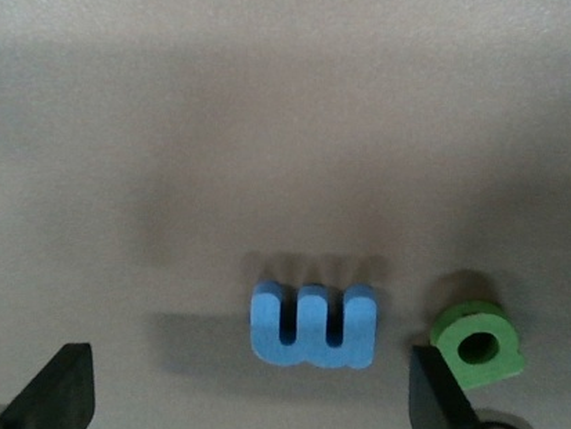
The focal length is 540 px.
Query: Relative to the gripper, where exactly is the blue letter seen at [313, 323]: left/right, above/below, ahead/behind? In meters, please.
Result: right 0.019 m, then up 0.019 m, then back 0.006 m
